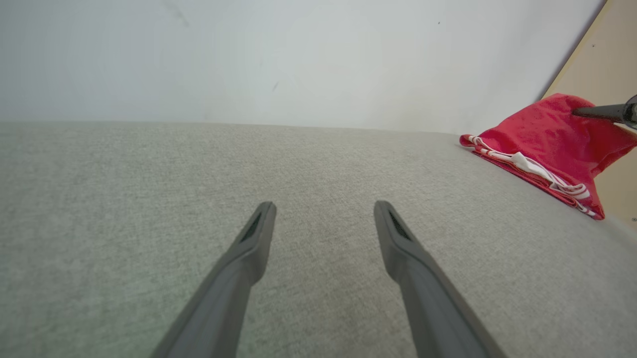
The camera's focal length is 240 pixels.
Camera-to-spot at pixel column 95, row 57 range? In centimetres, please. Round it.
Roughly 32 cm from the viewpoint.

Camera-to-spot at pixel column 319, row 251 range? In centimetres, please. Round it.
Roughly 12 cm from the viewpoint.

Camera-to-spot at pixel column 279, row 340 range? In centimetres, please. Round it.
Roughly 9 cm from the viewpoint.

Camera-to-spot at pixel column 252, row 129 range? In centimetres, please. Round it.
Roughly 25 cm from the viewpoint.

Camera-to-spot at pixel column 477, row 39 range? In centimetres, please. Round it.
Roughly 67 cm from the viewpoint.

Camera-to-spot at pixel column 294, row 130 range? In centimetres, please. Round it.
Roughly 27 cm from the viewpoint.

